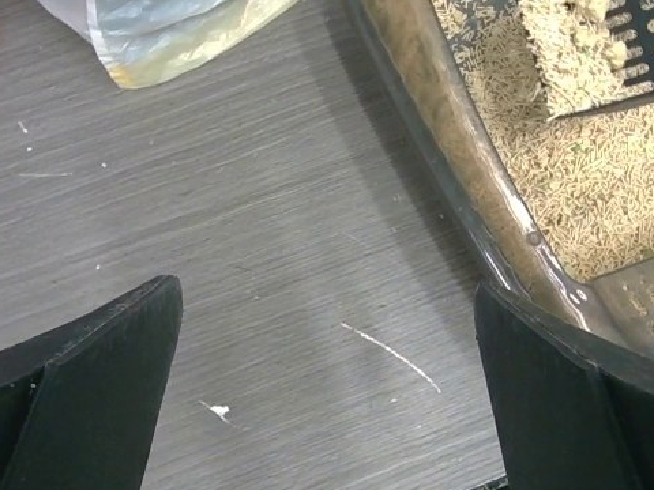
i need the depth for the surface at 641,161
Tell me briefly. Roughly 352 millimetres from the viewpoint.
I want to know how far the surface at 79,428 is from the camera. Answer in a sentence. It's 91 millimetres away.
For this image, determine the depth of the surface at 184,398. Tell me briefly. Looks like 346 millimetres.
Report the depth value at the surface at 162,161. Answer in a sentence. The camera is 373 millimetres from the surface at 162,161.
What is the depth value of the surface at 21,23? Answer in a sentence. That's 391 millimetres.
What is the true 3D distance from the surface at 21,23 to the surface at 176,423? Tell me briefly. roughly 312 millimetres
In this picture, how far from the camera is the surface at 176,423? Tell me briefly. Looks like 343 millimetres.
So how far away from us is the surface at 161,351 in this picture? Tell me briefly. Around 134 millimetres.
